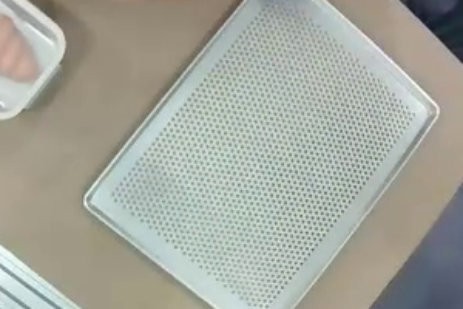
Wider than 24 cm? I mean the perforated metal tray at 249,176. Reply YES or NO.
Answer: YES.
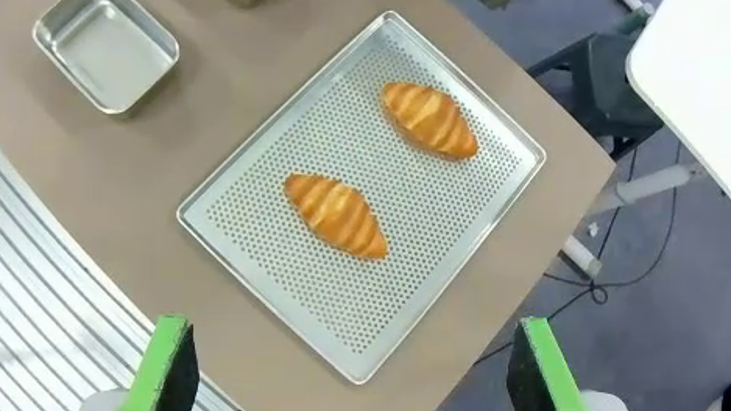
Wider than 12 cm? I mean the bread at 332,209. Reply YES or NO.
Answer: NO.
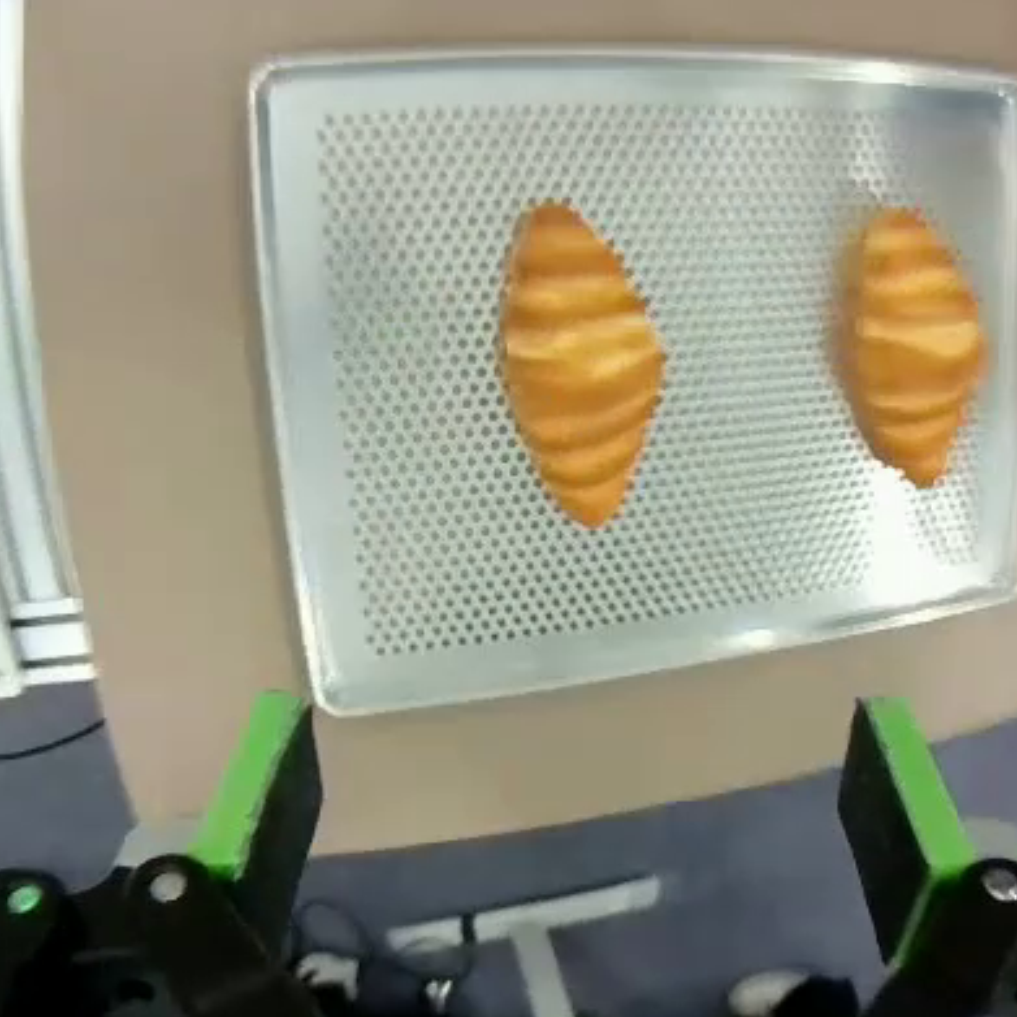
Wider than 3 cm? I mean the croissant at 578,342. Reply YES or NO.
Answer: YES.
